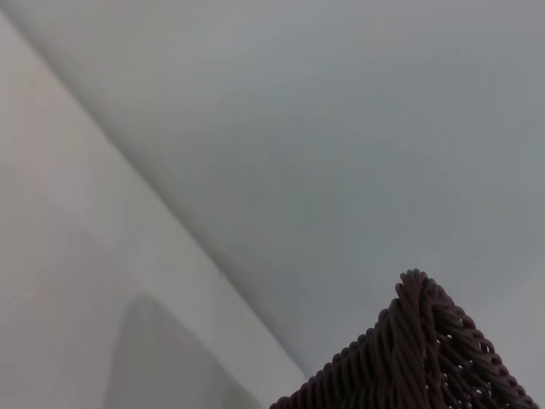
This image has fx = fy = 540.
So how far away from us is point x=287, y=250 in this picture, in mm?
451 mm
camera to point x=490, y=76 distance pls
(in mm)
380 mm
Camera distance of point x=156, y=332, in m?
0.340 m
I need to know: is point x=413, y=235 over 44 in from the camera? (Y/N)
N
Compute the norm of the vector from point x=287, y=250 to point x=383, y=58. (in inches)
6.8 in
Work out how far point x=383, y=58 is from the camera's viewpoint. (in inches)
14.5 in
